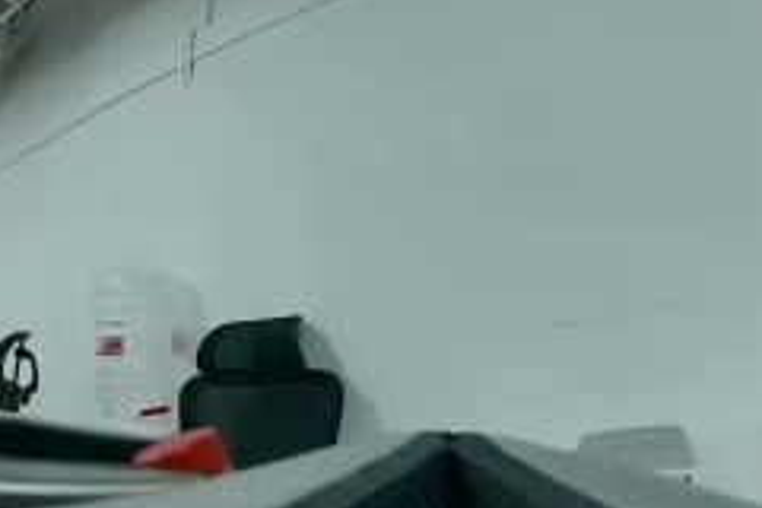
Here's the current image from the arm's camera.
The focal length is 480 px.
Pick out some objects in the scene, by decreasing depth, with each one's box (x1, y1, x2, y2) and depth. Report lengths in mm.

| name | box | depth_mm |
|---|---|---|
| clear plastic water jug | [92, 267, 200, 432] | 1205 |
| black office chair | [178, 318, 343, 470] | 1123 |

